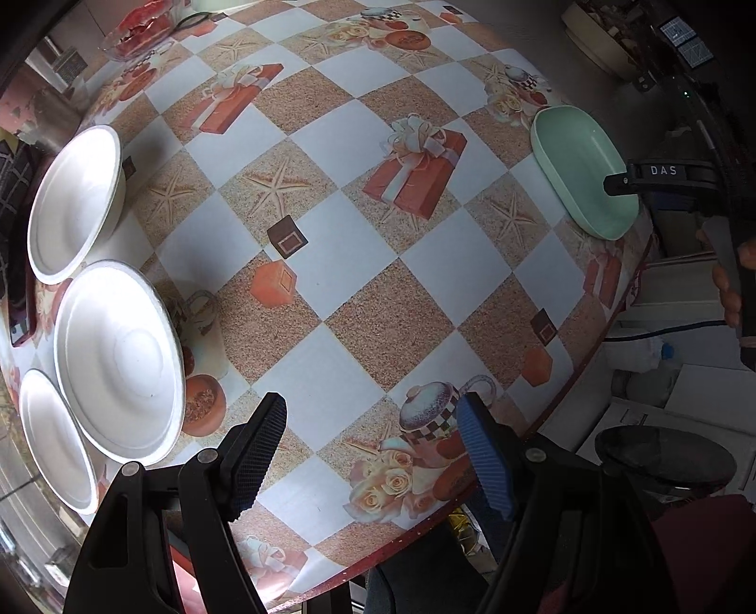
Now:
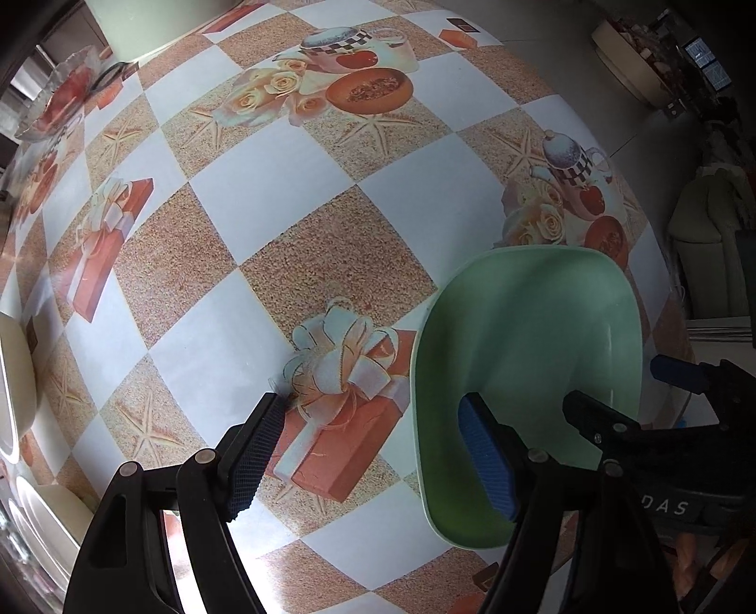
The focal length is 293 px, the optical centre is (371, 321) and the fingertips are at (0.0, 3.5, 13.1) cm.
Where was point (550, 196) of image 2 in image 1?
[511, 92]
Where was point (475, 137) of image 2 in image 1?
[466, 63]
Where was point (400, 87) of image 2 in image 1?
[423, 40]
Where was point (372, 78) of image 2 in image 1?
[408, 34]
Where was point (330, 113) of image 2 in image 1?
[390, 47]
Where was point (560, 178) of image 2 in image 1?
[516, 85]
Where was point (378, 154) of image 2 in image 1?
[420, 66]
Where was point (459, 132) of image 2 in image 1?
[458, 61]
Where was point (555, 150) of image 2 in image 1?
[512, 73]
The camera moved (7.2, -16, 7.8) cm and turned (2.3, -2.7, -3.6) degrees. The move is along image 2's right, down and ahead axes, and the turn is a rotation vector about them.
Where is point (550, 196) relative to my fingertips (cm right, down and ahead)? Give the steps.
Same point in image 1: (511, 92)
Lens distortion: too large to triangulate
Estimated depth ≈ 14.6 cm
Right of the camera ≈ 11.2 cm
Down from the camera ≈ -7.9 cm
Offset = (right, down, depth) - fingertips = (11.2, -7.9, 14.6) - (0.0, 3.5, 13.1) = (11.2, -11.4, 1.5) cm
Between the fingers? no
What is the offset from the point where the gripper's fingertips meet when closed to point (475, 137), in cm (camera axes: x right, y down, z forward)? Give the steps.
Same point in image 1: (466, 63)
Lens distortion: too large to triangulate
Estimated depth ≈ 14.3 cm
Right of the camera ≈ 6.3 cm
Down from the camera ≈ -11.1 cm
Offset = (right, down, depth) - fingertips = (6.3, -11.1, 14.3) - (0.0, 3.5, 13.1) = (6.3, -14.6, 1.2) cm
Between the fingers? no
